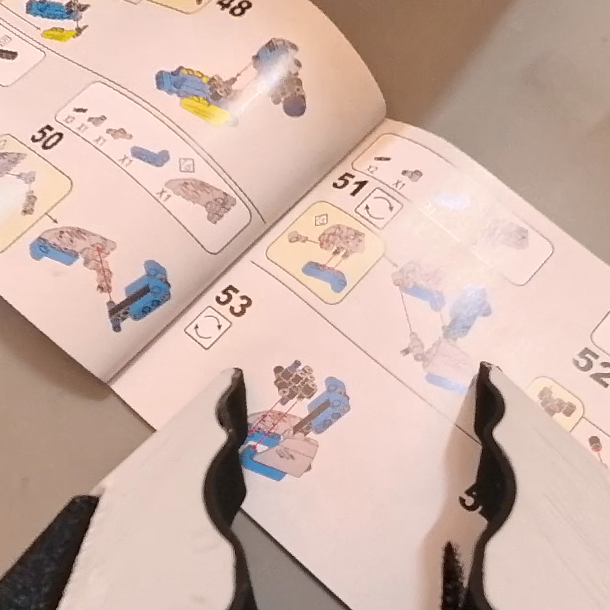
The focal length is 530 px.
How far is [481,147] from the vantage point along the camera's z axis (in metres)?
0.188

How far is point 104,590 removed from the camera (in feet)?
0.229

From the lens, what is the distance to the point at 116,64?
0.206 meters

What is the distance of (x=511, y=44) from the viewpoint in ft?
0.682

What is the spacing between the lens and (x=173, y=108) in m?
0.184

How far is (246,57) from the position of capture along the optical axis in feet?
0.618
